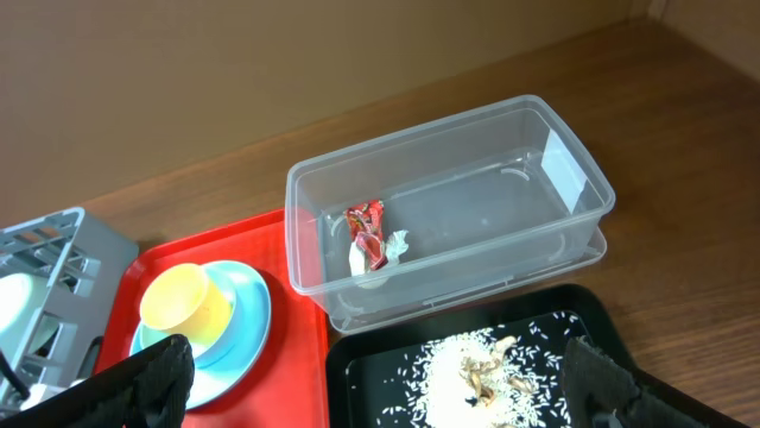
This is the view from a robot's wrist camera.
In this image, is the yellow cup less than 50 centimeters from the tips of the fingers?
=> yes
